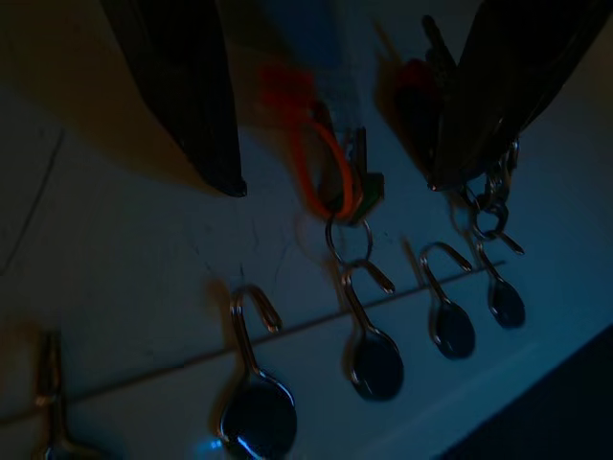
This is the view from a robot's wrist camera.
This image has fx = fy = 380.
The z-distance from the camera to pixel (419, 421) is 0.13m.
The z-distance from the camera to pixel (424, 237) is 0.15m.
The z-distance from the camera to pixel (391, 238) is 0.14m.
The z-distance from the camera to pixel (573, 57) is 0.07m.
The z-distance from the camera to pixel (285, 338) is 0.11m.
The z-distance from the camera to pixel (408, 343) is 0.13m.
